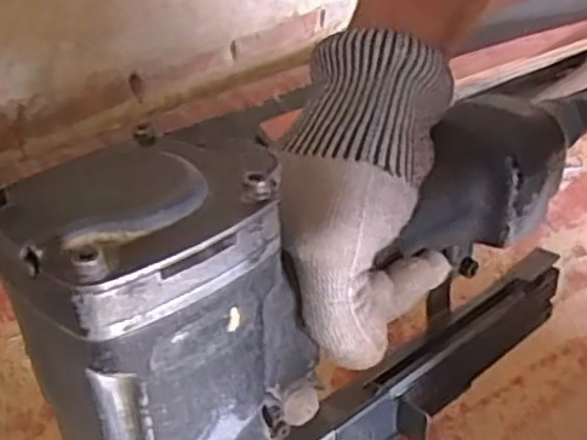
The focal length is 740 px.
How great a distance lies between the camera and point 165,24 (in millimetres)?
689

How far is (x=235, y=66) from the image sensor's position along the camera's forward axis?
0.82 meters

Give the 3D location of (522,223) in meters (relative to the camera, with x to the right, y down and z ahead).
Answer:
(0.101, 0.003, 0.353)

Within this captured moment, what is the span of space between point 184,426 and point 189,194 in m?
0.07

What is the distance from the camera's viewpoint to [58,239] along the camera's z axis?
0.19m

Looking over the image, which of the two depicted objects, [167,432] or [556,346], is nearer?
[167,432]

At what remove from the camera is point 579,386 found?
57.9cm

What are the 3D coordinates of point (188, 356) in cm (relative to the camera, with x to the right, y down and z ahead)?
(-3.1, 4.0, 21.3)

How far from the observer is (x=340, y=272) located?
0.26 metres

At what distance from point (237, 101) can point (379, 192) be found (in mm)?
509

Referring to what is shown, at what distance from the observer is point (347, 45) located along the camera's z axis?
0.955 ft

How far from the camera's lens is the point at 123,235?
7.84 inches

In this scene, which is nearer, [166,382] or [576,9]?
[166,382]

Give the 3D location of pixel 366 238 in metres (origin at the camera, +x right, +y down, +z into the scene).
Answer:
(0.025, 0.007, 0.264)

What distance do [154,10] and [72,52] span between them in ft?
0.28

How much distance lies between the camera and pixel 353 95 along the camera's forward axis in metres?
0.28

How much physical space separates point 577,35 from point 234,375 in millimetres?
761

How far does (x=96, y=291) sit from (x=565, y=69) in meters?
0.76

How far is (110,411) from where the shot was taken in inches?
8.44

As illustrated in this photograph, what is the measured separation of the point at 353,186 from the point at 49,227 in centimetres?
11.3

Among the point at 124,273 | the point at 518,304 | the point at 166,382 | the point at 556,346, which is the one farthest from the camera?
the point at 556,346

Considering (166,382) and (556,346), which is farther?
(556,346)

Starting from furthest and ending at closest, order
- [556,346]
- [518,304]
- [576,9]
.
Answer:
[576,9]
[556,346]
[518,304]
